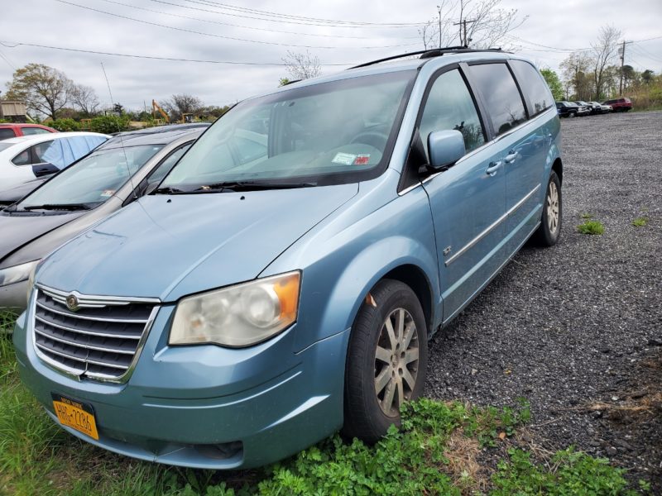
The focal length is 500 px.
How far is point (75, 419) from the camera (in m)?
1.938
